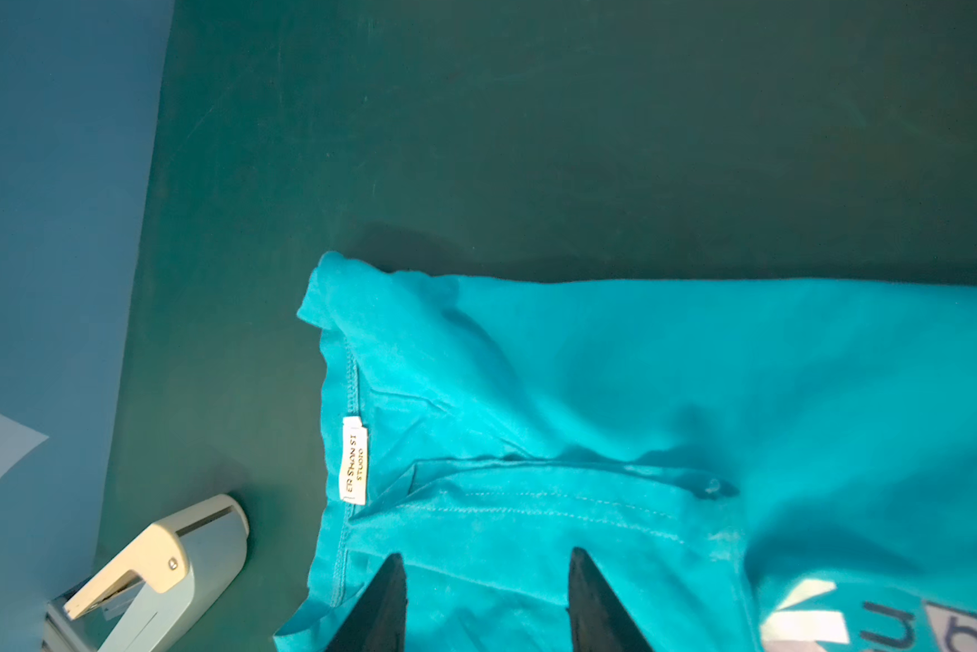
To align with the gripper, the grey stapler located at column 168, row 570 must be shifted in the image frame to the right.
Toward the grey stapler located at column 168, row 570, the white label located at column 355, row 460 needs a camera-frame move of 11 cm to the left, 6 cm down and 2 cm forward.
